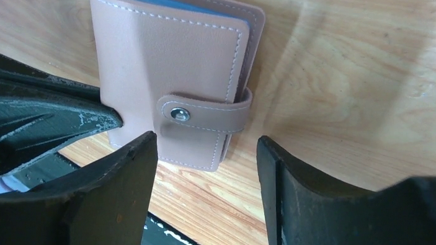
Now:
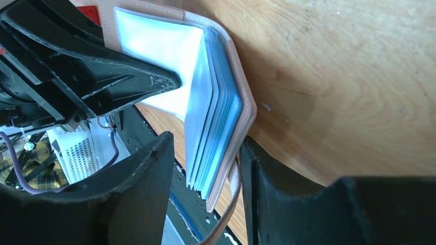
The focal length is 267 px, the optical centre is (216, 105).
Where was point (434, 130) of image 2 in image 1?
[312, 93]
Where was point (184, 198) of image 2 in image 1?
hidden
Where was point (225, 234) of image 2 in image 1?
[166, 232]
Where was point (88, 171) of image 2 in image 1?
out of view
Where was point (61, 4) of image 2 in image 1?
moved
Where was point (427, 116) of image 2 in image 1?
[307, 84]
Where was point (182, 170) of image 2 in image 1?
hidden
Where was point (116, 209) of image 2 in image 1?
on the gripper
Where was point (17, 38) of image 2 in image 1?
out of view
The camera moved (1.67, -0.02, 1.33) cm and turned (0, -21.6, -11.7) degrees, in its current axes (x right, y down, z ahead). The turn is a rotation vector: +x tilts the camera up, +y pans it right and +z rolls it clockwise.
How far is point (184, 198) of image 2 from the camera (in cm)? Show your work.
Same point in image 1: hidden, so can't triangulate
Depth by eye ≈ 31.0 cm
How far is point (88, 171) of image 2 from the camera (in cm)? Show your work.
Same point in image 1: out of view, so can't triangulate
Depth by eye ≈ 93.8 cm
